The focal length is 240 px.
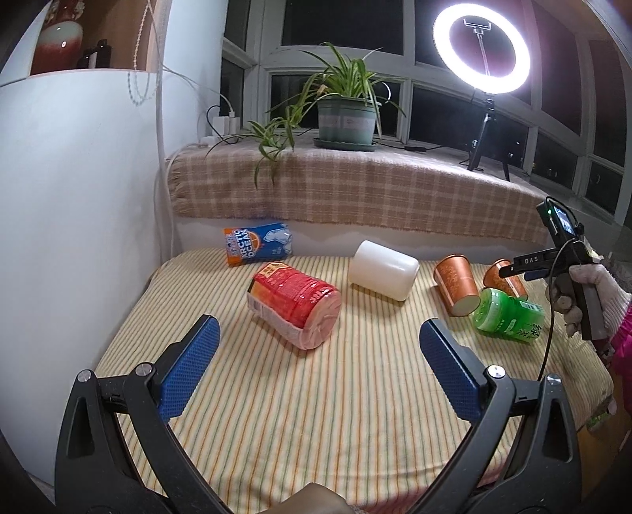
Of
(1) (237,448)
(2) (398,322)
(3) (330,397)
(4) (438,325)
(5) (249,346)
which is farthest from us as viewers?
(2) (398,322)

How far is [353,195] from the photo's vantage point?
43.4 centimetres

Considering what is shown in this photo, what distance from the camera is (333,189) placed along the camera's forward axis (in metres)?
0.429

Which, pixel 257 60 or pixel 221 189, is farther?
pixel 257 60

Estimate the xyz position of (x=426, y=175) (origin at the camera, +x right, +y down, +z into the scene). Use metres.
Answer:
(0.203, -0.140, 0.405)

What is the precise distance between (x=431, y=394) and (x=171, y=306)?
37.9cm

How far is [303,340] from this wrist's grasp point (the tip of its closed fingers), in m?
0.139

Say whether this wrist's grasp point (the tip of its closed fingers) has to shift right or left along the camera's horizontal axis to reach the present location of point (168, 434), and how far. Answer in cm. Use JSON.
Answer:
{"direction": "left", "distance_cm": 3.9}

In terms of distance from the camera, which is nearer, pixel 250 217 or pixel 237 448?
pixel 237 448

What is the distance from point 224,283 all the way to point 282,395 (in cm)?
22.1

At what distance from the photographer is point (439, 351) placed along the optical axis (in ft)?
0.282

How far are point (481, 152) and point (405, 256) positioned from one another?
1.128ft

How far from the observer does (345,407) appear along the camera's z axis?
0.213 meters

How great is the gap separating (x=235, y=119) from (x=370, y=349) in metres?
0.635

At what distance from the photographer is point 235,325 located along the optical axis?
1.000 ft

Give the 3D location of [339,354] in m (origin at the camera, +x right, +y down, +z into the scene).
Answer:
(0.027, 0.126, 0.276)

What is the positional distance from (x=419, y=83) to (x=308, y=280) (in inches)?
44.97

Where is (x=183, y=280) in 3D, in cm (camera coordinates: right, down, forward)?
(-23.6, 5.3, 38.2)

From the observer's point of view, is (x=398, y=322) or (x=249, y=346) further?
(x=398, y=322)

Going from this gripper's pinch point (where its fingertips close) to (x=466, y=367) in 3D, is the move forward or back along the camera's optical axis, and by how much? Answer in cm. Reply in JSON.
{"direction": "back", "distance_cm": 6.2}

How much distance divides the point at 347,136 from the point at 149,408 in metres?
0.524

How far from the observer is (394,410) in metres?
0.208

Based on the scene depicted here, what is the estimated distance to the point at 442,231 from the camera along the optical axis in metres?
0.455

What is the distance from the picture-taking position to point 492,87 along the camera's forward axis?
1.183ft

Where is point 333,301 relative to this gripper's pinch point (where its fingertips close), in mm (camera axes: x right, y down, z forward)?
(19, 24, 147)

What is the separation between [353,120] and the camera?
451 mm

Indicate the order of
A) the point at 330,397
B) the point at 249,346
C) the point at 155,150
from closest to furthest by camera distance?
the point at 330,397
the point at 249,346
the point at 155,150
